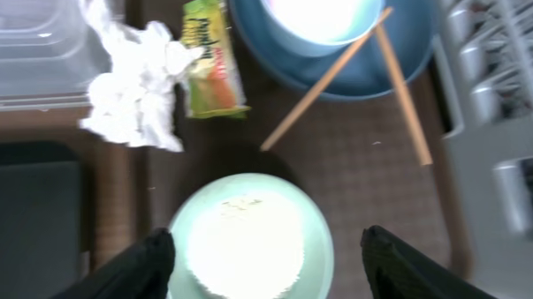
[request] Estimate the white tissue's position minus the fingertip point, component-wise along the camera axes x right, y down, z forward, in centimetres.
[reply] (-10.9, -7.4, 13.9)
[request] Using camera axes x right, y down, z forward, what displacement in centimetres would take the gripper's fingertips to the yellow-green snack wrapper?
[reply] (-4.8, -8.7, 17.4)
